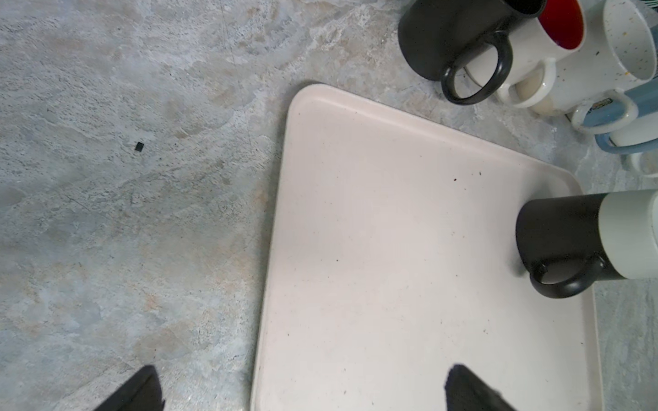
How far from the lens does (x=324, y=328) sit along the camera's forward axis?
243 mm

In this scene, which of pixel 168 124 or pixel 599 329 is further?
pixel 599 329

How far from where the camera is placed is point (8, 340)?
0.16 meters

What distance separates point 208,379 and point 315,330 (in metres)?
0.08

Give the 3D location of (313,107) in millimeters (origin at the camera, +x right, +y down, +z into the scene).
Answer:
(-15, -80, 271)

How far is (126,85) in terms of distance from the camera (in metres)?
0.21

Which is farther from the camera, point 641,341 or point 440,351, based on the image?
point 641,341

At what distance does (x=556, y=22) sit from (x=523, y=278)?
255 millimetres

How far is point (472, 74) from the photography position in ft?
1.20

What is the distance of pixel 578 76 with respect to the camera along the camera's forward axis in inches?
13.53

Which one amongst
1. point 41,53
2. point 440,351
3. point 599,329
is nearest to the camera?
point 41,53

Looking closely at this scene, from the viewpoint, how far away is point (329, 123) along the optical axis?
276 millimetres

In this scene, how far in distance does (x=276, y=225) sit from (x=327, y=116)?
0.11m

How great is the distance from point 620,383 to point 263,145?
48.4 cm

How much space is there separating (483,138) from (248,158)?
0.881ft

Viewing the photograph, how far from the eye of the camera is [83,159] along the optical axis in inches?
7.54

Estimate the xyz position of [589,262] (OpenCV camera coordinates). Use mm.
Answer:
(231, 47, 299)

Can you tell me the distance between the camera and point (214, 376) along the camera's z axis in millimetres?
206

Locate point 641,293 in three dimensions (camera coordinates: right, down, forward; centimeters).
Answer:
(40.8, 10.8, 44.6)

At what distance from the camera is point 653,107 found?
1.238 ft

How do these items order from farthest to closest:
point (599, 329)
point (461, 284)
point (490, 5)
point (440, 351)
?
point (599, 329) > point (461, 284) > point (440, 351) > point (490, 5)

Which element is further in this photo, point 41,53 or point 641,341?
point 641,341

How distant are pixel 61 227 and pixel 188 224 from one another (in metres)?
0.08
